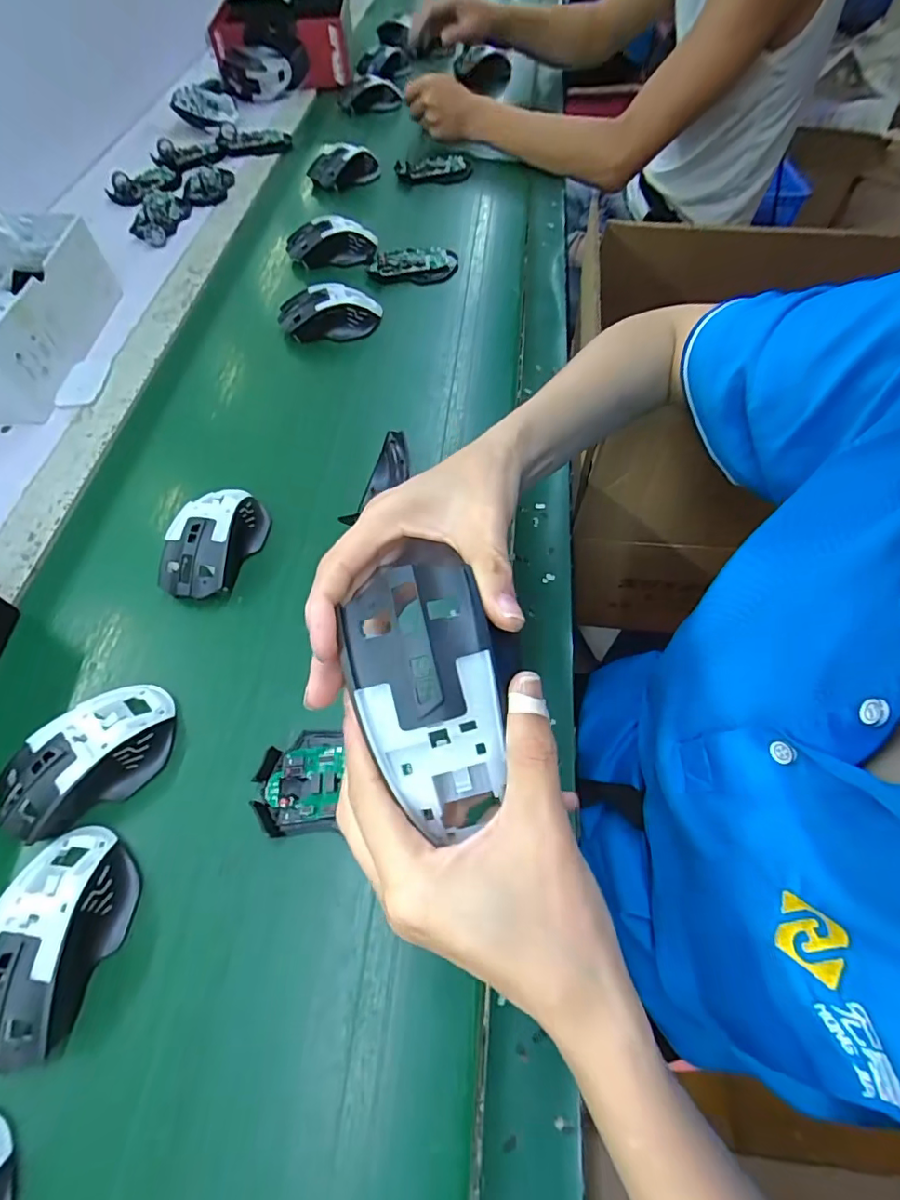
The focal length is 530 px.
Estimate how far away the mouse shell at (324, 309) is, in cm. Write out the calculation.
Edge pixels: (278, 314), (383, 312)
Physical size ≈ 12.0 cm
Size in the image = √((383 − 278)² + (314 − 312)²) = 105 px
Distance from the camera = focal length × physical size / size in the image = 530 × 12.0 / 105 = 60.6 cm
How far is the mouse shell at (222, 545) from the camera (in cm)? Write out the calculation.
Edge pixels: (163, 543), (265, 543)
Physical size ≈ 8.5 cm
Size in the image = 265 − 163 = 102 px
Distance from the camera = focal length × physical size / size in the image = 530 × 8.5 / 102 = 44.2 cm
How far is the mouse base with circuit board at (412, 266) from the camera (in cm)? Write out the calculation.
Edge pixels: (367, 268), (458, 265)
Physical size ≈ 11.5 cm
Size in the image = √((458 − 367)² + (268 − 265)²) = 91 px
Distance from the camera = focal length × physical size / size in the image = 530 × 11.5 / 91 = 67.0 cm
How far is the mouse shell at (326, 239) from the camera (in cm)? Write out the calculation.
Edge pixels: (285, 245), (378, 240)
Physical size ≈ 12.0 cm
Size in the image = √((378 − 285)² + (245 − 240)²) = 93 px
Distance from the camera = focal length × physical size / size in the image = 530 × 12.0 / 93 = 68.4 cm
